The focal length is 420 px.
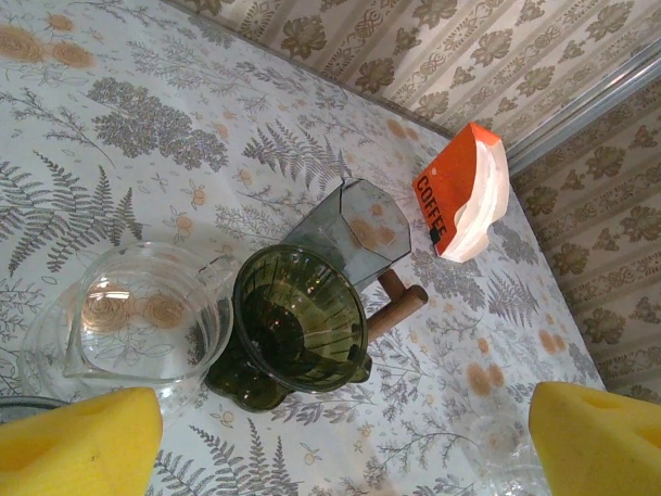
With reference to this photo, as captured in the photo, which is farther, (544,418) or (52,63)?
(52,63)

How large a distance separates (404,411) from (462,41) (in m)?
0.567

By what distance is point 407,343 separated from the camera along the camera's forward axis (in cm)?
45.3

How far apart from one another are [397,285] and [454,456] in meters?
0.193

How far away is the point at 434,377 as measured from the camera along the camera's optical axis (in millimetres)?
453

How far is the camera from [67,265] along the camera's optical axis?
11.39 inches

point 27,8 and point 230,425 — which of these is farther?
point 27,8

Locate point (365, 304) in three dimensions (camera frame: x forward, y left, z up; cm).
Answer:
(44.4, -3.7, -5.9)

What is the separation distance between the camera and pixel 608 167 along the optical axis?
794mm

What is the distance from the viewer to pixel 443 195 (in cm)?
56.9

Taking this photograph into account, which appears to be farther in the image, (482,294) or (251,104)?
(482,294)

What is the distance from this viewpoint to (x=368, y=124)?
638 mm

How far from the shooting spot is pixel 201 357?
1.028 feet

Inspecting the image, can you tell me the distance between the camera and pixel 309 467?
0.321 meters

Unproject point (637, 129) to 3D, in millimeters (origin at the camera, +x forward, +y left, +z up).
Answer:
(762, -566, 218)

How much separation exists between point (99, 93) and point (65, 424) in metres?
0.378

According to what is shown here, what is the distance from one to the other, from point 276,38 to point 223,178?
30.0 centimetres

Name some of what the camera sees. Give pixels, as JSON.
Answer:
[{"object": "dark green glass dripper", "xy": [299, 333]}]
